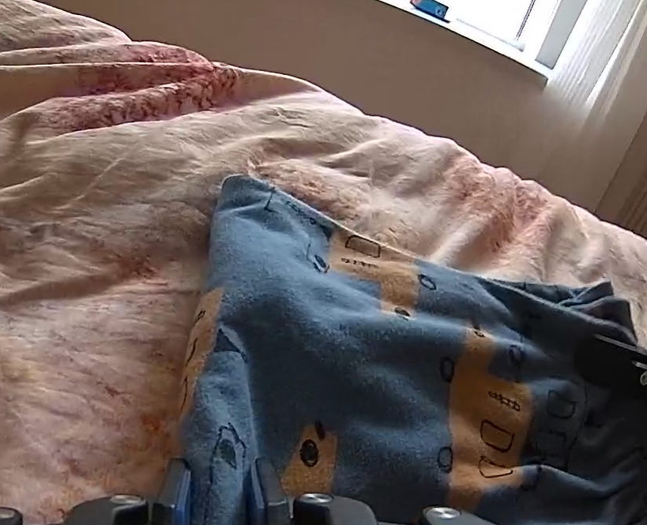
### Check whether the spot at pixel <58, 136> lies at a greater depth than the spot at pixel <457, 25>. True or false?
false

### Which is more close to camera, the spot at pixel <349, 164> or the spot at pixel <50, 373>? Answer in a sentence.
In the comparison between the spot at pixel <349, 164> and the spot at pixel <50, 373>, the closer to the camera is the spot at pixel <50, 373>.

### From the camera, how far is the spot at pixel <133, 80>? Answer in a sentence.
The spot at pixel <133, 80> is at a depth of 37 centimetres.

### From the camera, how far is the spot at pixel <381, 452>? Answer in a sentence.
The distance between the lens and the spot at pixel <381, 452> is 19 centimetres.

